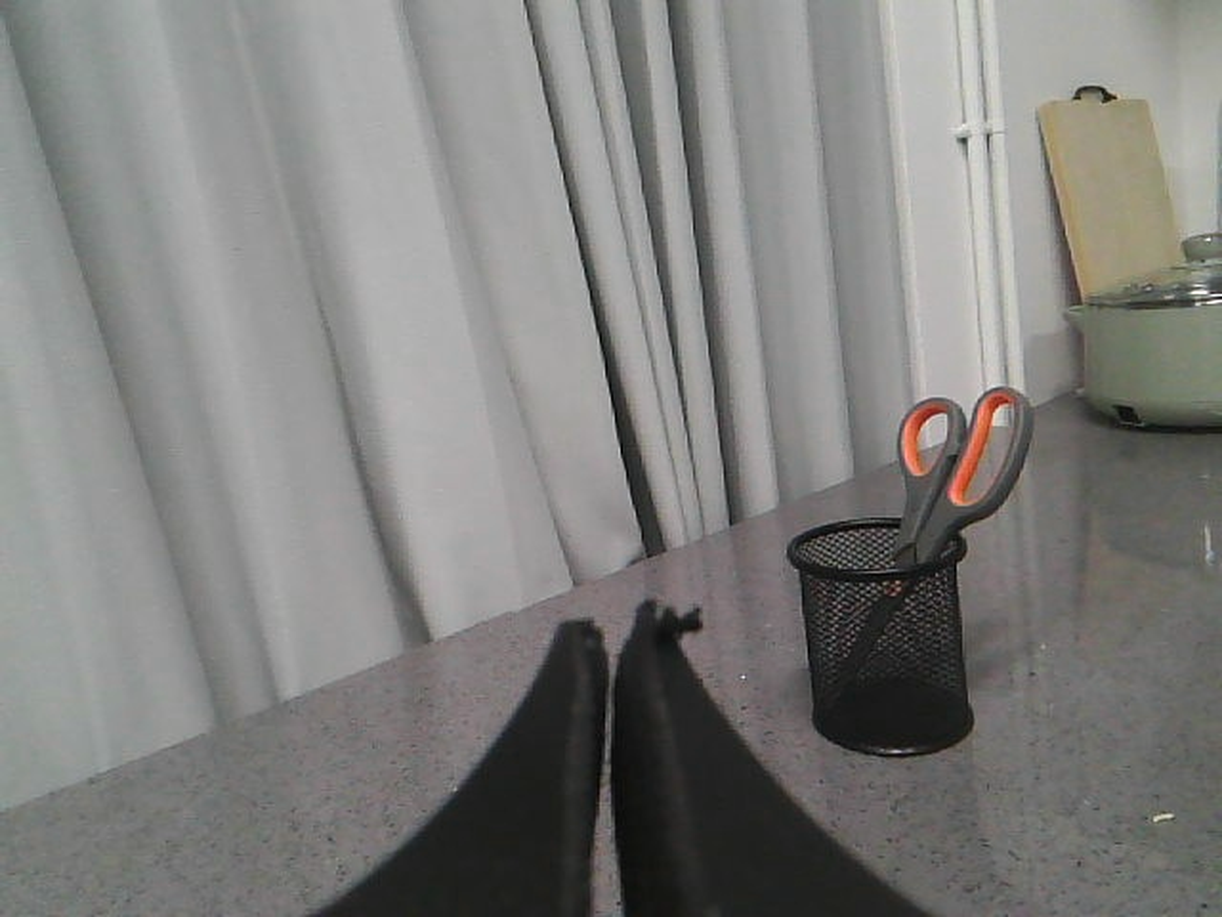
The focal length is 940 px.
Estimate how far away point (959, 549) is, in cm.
47.7
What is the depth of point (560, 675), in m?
0.095
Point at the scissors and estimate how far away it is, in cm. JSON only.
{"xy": [959, 469], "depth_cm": 48.6}
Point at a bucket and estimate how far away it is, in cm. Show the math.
Position in the image: (883, 640)
Opposite edges: (875, 518), (886, 753)
Span in pixels = √((886 − 875)² + (753 − 518)²) = 235 px
Real span ≈ 12.1 cm
Distance from the camera = focal length × real span / span in pixels = 940 × 12.1 / 235 = 48.4 cm
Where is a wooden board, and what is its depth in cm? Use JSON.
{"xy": [1108, 182], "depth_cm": 111.6}
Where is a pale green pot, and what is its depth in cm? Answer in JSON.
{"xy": [1156, 352], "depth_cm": 96.9}
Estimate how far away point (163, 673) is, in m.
0.580
